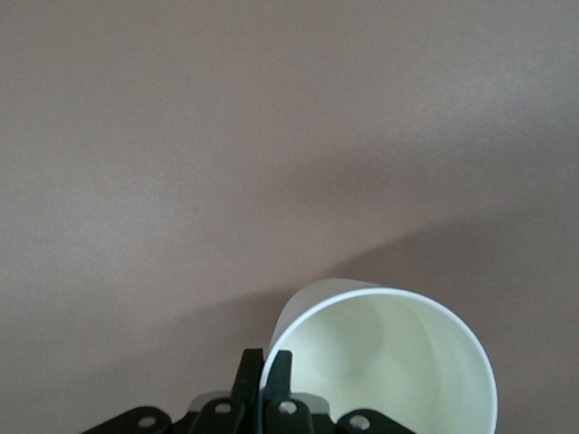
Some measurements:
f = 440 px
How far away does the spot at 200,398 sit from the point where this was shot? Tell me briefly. 5.0 inches.
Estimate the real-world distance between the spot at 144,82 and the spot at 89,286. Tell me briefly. About 5.0 inches.
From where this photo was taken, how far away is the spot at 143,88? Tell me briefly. It's 10.1 inches away.
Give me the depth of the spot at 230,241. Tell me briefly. Roughly 10.3 inches.
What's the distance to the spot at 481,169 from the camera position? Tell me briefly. Roughly 10.5 inches from the viewpoint.
